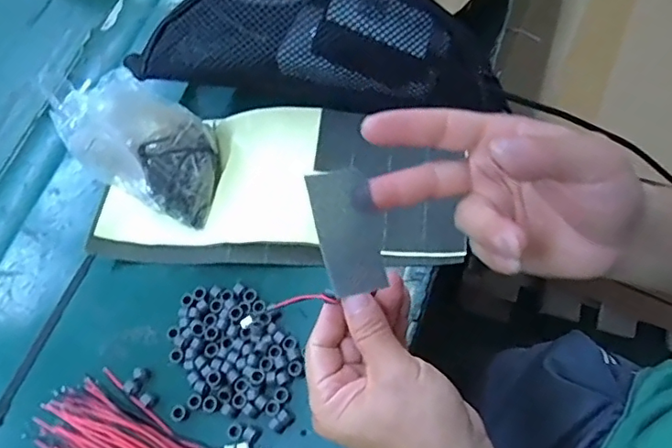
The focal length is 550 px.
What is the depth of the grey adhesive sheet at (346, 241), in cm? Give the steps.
Endpoints: (337, 169), (365, 293)
Real size ≈ 6.1 cm
Size in the image = √((365 - 337)² + (293 - 169)²) = 127 px
Depth = focal length × real size / size in the image = 550 × 6.1 / 127 = 26.4 cm
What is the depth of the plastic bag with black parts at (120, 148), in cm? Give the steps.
Endpoints: (41, 84), (213, 200)
Real size ≈ 16.2 cm
Size in the image = √((213 - 41)² + (200 - 84)²) = 207 px
Depth = focal length × real size / size in the image = 550 × 16.2 / 207 = 43.0 cm
